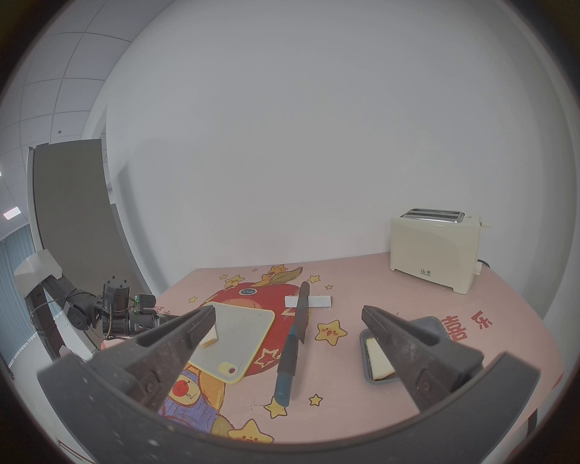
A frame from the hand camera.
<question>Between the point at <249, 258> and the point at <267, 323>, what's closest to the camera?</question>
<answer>The point at <267, 323>.</answer>
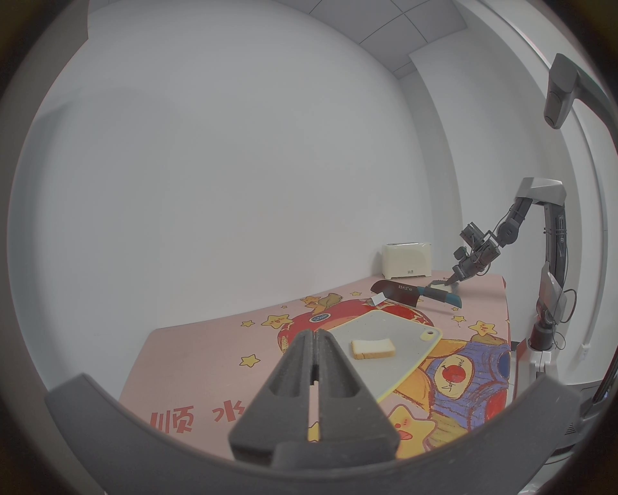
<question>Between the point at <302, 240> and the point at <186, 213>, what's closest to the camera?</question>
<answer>The point at <186, 213>.</answer>
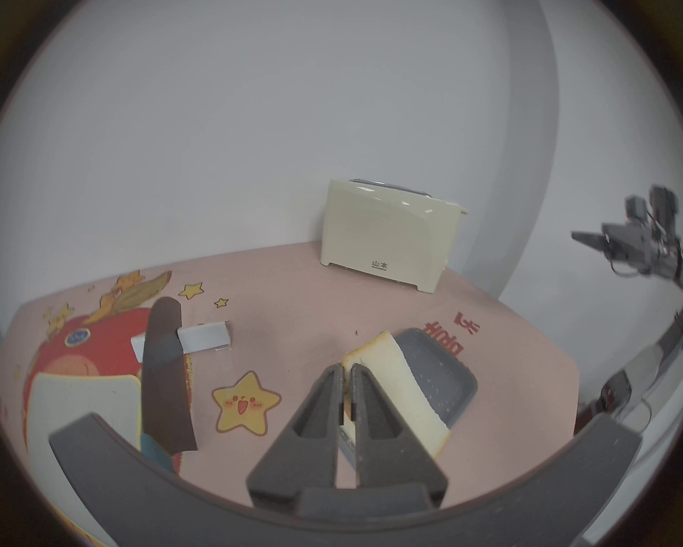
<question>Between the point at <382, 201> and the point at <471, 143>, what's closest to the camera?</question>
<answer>The point at <382, 201>.</answer>
